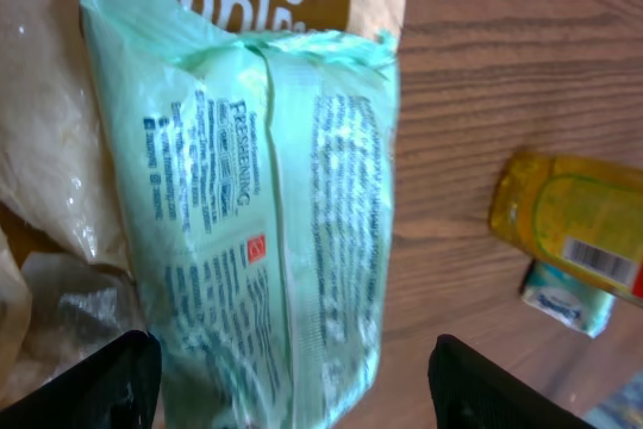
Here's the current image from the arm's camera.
<question>To push the green packet near (x=249, y=117) away from the teal packet near (x=578, y=303), which side of the green packet near (x=249, y=117) does my hand go on, right or left, from the camera's view?</question>
<answer>Right.</answer>
<question>From the middle of the image, which direction, left or right, should a sideways sweep go so that it meets the teal packet near (x=578, y=303) on its way to the border?</question>
<answer>Right.</answer>
<question>Using the usual image convention with the origin at the top-left corner, which has a smaller row index: the green packet near (x=249, y=117) or the teal packet near (x=578, y=303)?</question>
<answer>The green packet.</answer>
